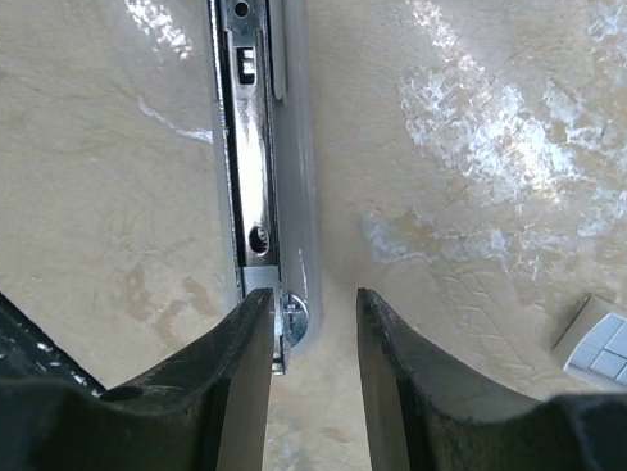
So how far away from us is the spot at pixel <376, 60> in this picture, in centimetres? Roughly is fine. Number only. 17
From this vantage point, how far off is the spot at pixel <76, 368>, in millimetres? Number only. 223
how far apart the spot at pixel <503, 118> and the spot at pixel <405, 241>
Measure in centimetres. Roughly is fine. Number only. 6
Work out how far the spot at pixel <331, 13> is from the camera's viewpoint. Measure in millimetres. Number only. 167
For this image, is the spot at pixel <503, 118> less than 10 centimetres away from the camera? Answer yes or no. No.
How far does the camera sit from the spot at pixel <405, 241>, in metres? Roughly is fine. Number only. 0.19
